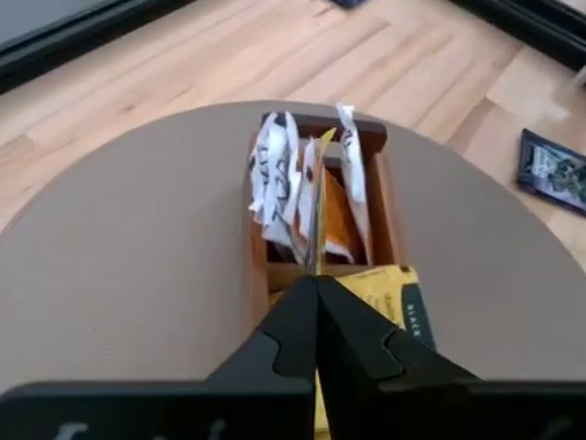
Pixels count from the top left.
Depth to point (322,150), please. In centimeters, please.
21.1 cm
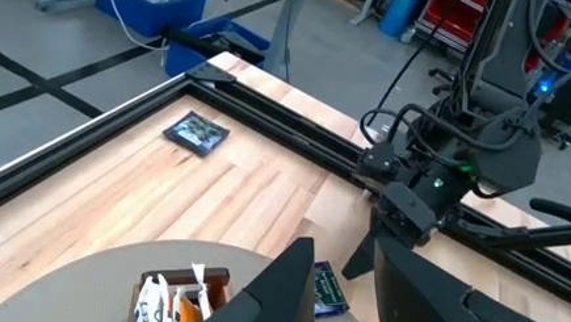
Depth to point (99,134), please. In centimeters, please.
50.9 cm
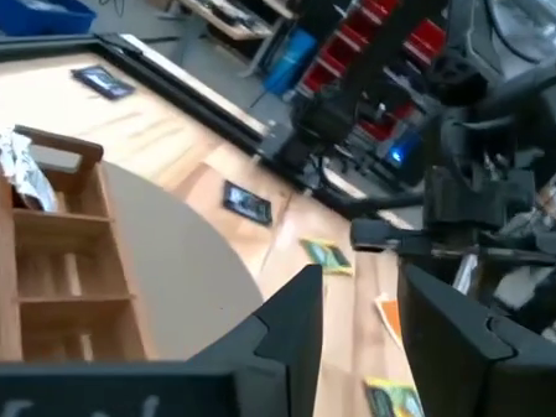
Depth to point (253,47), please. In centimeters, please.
378.4 cm
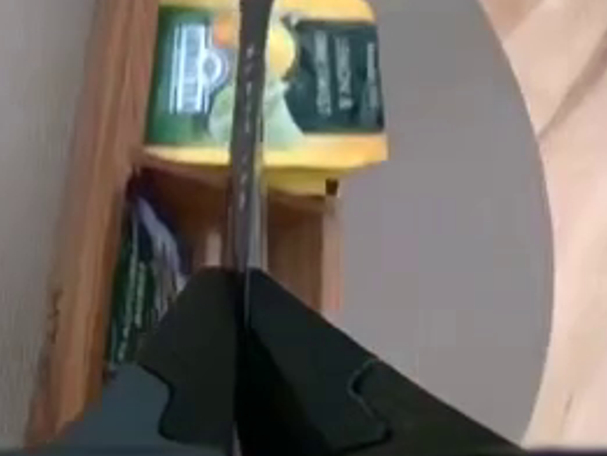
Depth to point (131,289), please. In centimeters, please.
20.0 cm
